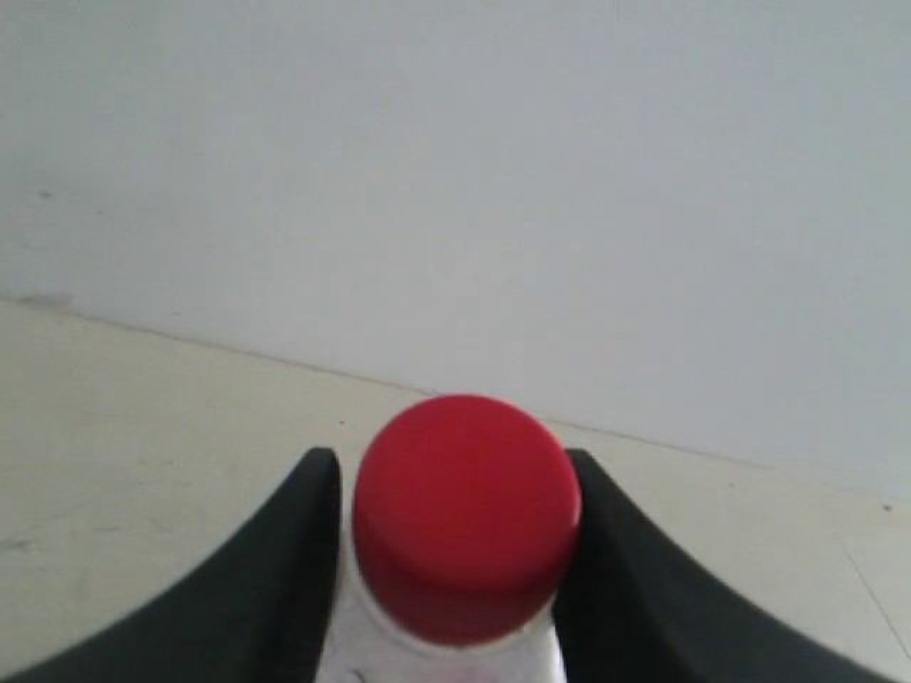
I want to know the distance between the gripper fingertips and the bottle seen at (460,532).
about 3.2 centimeters

